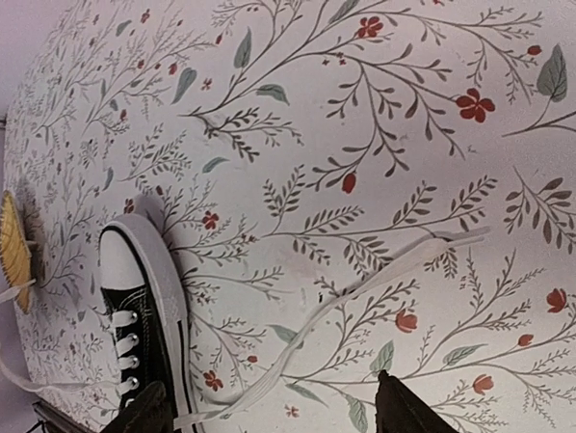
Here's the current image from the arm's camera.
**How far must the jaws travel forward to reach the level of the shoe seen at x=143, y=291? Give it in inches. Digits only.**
4.5

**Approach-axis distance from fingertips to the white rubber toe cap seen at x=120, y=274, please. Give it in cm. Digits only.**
12.3

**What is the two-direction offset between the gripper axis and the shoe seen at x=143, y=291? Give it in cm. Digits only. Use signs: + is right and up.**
(-8.9, -4.4)

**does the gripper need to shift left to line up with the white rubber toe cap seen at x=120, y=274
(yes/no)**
yes

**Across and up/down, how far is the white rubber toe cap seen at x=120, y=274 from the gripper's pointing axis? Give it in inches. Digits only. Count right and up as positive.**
(-4.2, -1.4)

